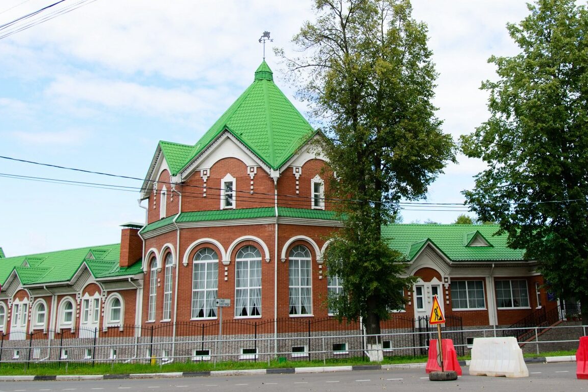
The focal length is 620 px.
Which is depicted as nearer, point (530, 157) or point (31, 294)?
point (530, 157)

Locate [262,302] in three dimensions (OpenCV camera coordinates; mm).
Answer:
(-1348, 4605, 27023)

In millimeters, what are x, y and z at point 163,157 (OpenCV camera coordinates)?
(-6663, -1964, 31400)

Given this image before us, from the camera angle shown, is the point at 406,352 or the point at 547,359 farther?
the point at 406,352

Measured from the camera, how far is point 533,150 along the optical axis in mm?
26797

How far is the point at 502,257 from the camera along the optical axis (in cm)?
3336

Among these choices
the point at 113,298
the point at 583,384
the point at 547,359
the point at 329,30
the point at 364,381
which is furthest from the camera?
the point at 113,298

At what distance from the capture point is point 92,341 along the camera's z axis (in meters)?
30.1

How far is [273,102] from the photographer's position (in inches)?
1240

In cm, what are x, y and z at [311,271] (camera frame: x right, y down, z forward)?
(80, 340, 2816)

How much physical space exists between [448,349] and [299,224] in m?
13.0

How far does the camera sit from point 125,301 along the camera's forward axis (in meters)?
33.3

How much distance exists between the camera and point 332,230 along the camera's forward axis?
28.9 meters

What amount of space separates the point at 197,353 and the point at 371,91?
43.5 ft

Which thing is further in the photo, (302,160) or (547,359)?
(302,160)

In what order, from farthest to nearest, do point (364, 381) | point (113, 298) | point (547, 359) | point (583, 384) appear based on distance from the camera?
point (113, 298)
point (547, 359)
point (364, 381)
point (583, 384)

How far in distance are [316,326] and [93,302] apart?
1491cm

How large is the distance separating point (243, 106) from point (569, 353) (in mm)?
18420

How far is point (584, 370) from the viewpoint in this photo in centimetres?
1480

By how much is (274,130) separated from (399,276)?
9235mm

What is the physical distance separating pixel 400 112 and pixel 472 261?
10.9 metres

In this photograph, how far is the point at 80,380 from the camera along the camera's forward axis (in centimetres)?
2150

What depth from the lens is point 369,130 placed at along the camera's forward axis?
2507 centimetres
